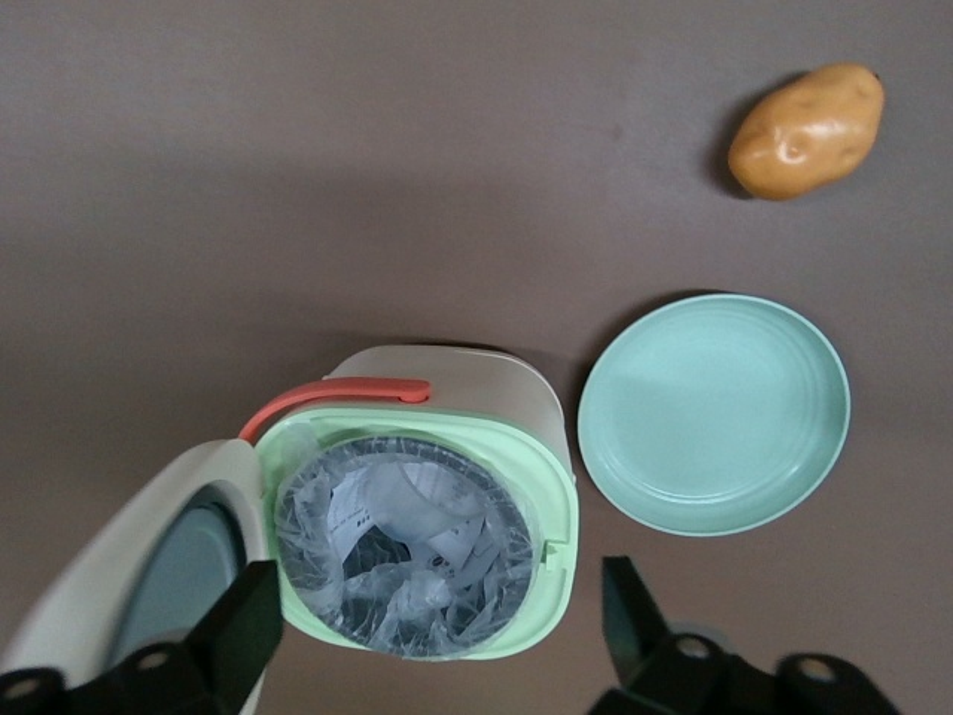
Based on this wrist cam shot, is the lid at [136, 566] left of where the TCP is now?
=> Yes
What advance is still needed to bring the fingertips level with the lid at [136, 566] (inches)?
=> 1.6 in
